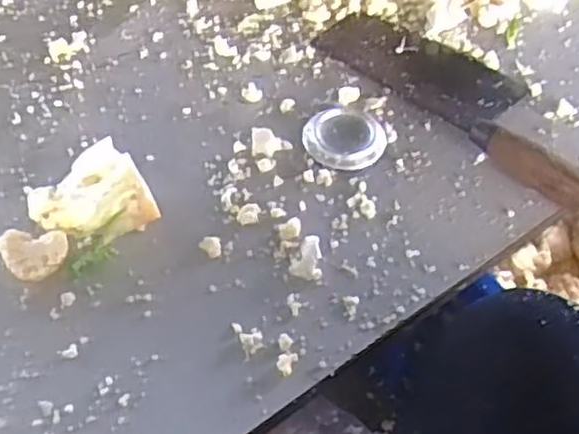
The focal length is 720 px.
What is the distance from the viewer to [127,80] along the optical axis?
587 millimetres

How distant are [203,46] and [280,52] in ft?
0.214

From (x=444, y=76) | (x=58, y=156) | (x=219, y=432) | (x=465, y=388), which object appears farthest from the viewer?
(x=444, y=76)

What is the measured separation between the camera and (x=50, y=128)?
21.76 inches

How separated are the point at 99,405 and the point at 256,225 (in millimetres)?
158

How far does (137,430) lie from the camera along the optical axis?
0.416 m

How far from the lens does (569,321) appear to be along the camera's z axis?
1.178ft

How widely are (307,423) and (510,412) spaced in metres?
0.357

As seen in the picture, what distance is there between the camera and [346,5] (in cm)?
64.8

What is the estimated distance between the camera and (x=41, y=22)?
0.624m

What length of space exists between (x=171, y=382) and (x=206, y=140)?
19.6 centimetres

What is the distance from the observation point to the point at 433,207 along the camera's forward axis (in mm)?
521

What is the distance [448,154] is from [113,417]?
1.007 ft

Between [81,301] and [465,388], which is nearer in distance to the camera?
[465,388]

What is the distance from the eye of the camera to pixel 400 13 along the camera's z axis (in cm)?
64.6

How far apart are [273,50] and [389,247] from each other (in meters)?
0.216

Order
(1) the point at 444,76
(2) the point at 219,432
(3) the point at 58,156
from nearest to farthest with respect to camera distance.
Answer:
(2) the point at 219,432 < (3) the point at 58,156 < (1) the point at 444,76

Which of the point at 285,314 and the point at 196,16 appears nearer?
the point at 285,314

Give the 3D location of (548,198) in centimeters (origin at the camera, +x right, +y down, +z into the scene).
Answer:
(18.7, -1.3, 51.9)

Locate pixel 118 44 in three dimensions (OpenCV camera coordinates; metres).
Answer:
(-0.144, -0.145, 0.612)

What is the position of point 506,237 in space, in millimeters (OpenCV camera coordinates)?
(154, 15, 510)

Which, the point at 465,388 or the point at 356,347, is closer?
the point at 465,388

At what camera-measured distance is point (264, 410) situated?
0.426 meters
